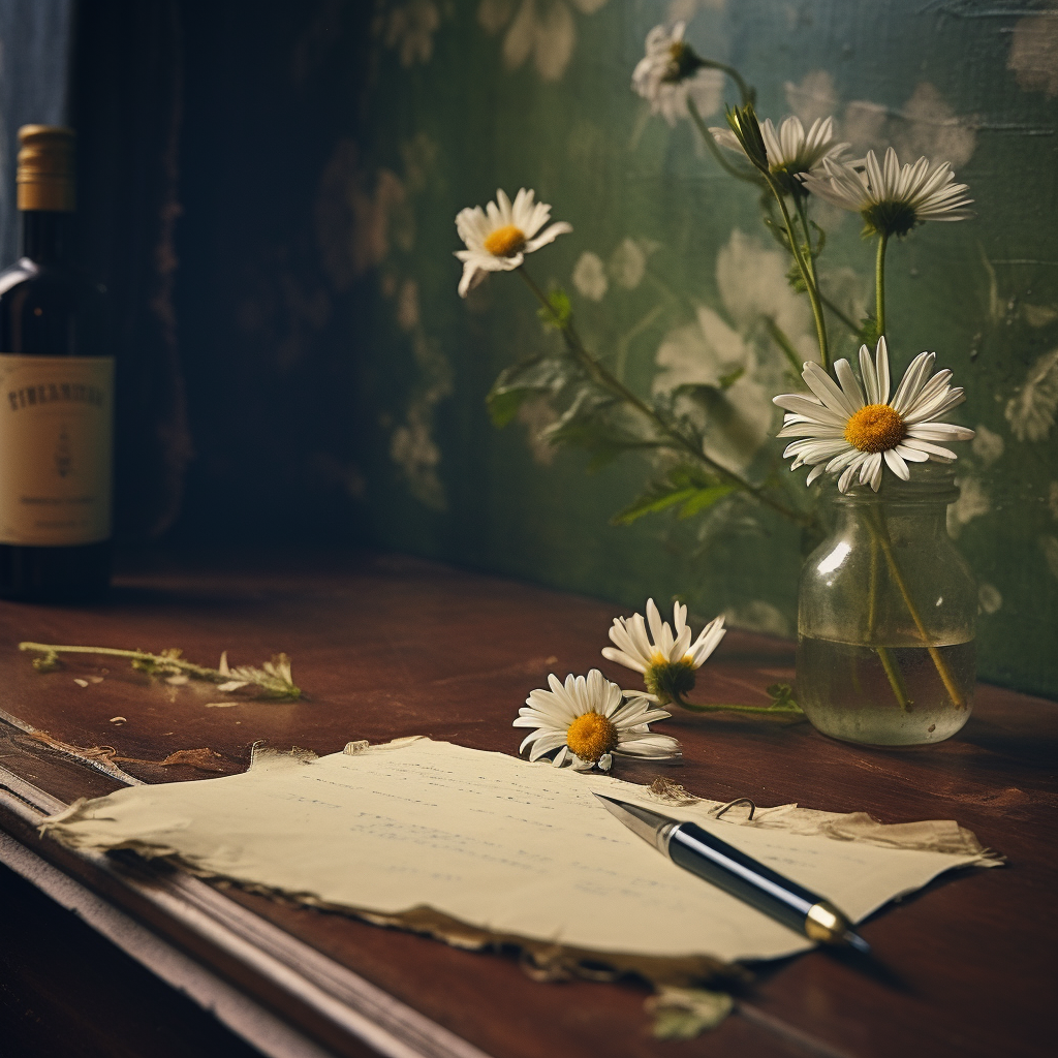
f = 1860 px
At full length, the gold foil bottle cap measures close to five centimetres.
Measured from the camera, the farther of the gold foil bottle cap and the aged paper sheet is the gold foil bottle cap.
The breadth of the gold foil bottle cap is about three centimetres.
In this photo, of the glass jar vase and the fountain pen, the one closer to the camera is the fountain pen.
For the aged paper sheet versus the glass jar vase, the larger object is the aged paper sheet.
